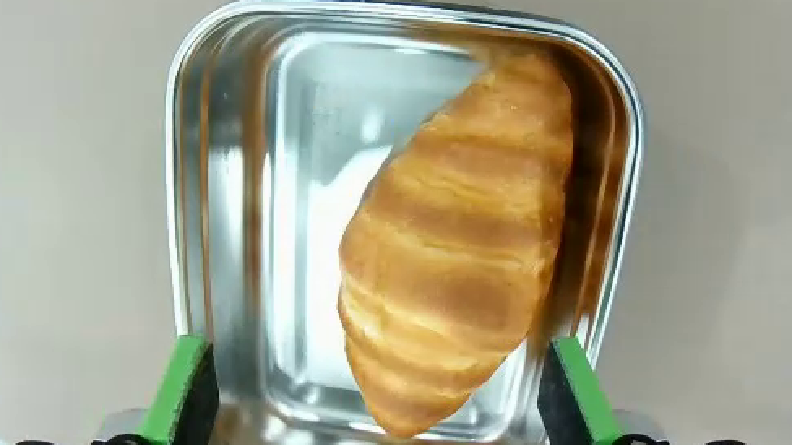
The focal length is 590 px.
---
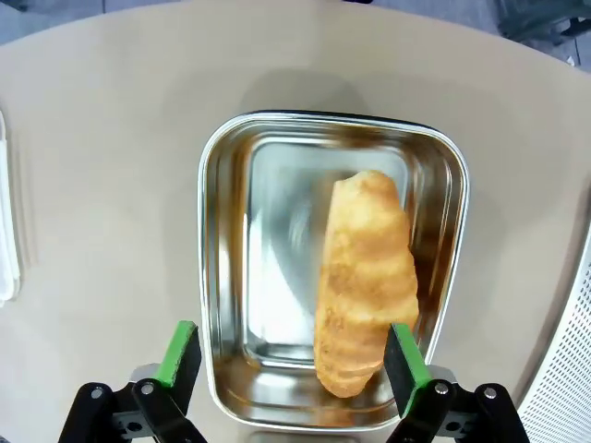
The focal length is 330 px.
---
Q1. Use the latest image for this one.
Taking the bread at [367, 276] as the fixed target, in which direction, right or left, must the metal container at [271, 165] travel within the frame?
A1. right

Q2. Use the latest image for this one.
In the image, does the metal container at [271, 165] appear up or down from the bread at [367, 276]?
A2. up

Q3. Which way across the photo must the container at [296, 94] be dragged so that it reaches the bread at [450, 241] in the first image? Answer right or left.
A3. right

